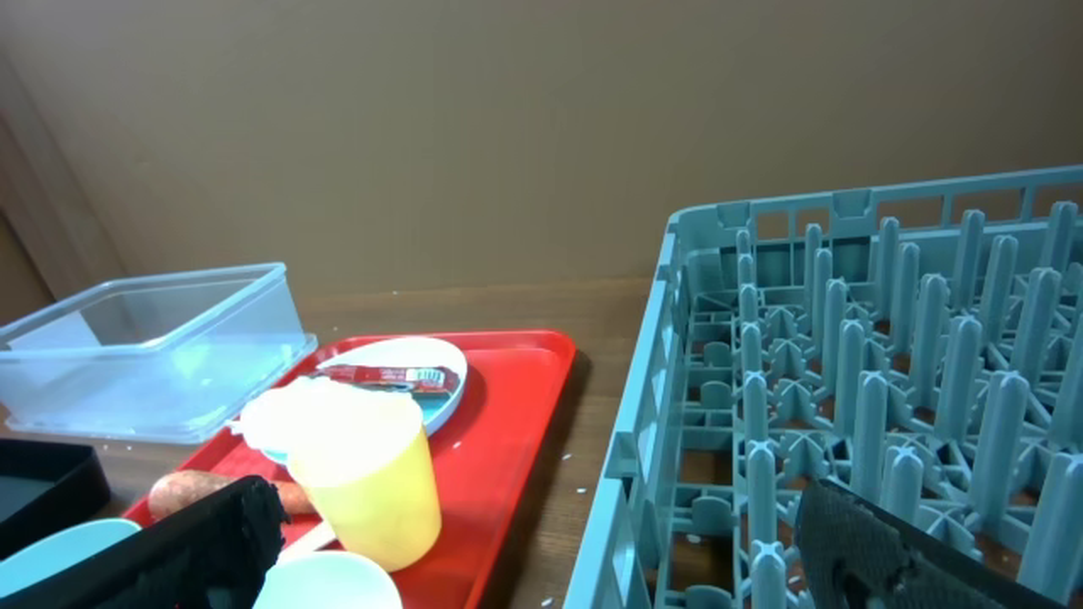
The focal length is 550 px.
1. Is the cup closer to the image's left edge than to its right edge?
a) yes
b) no
a)
2. If a sheet were pulled sideways across the picture so it covered the cup before the carrot, which side would it come from, left or right?
a) left
b) right
b)
3. Counting pixel columns from the left edge, does the carrot come before the middle column?
a) no
b) yes
b)
